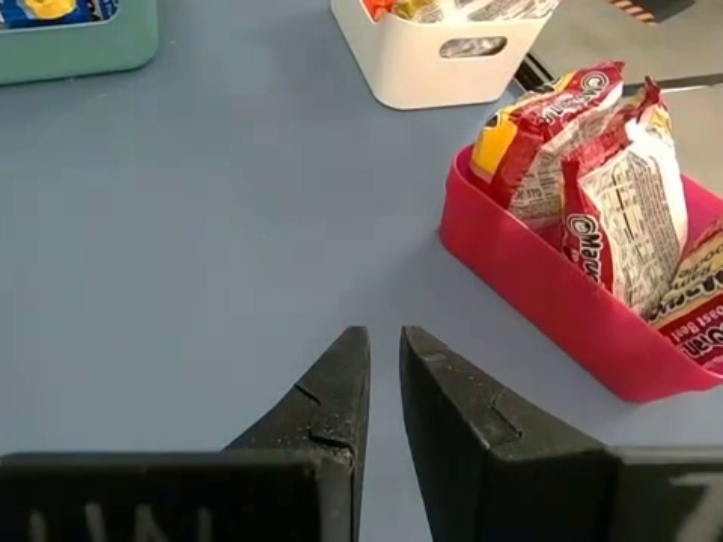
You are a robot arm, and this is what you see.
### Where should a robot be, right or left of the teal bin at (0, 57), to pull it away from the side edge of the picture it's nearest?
Right

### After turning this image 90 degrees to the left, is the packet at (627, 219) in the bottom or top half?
Top

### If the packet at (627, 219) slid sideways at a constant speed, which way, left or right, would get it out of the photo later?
Left

